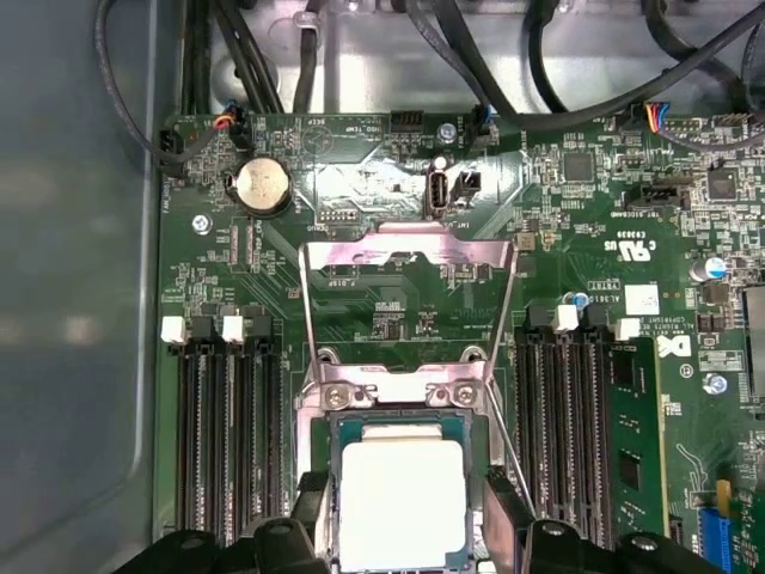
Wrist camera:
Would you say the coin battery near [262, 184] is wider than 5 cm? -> No
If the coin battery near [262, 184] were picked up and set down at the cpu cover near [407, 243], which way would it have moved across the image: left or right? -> Right
